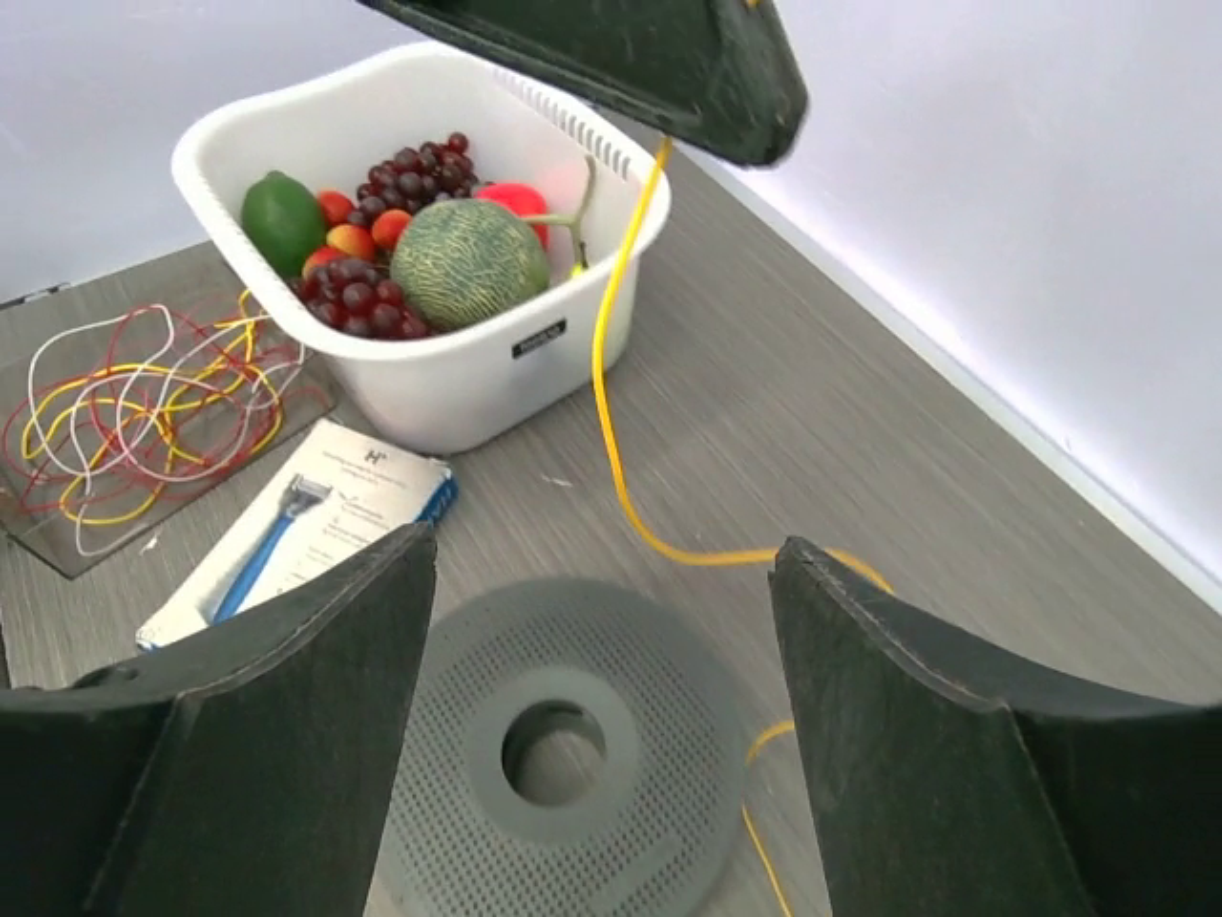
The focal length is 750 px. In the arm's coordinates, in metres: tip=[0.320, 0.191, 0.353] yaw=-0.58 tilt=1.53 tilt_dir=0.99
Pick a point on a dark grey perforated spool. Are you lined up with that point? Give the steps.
Dark grey perforated spool: pixel (638, 849)
Spot straight below the gripper: (592, 830)
Error right in the picture ≈ 0.023 m
Error up in the picture ≈ -0.008 m
Picture right, in the arm's axes = (cos(yaw), sin(yaw)) = (cos(-0.58), sin(-0.58)) = (0.836, -0.548)
Picture up, in the arm's axes = (-sin(yaw), cos(yaw)) = (0.548, 0.836)
Move = error right · picture right + error up · picture up = 0.023 · (0.836, -0.548) + (-0.008) · (0.548, 0.836) = (0.015, -0.019) m
Goal = tip + move = (0.320, 0.191) + (0.015, -0.019) = (0.335, 0.172) m
Length of the move = √(0.015² + (-0.019)²) = 0.024 m
Lined up (within 0.02 m)? 0.024 ≥ 0.02, so no
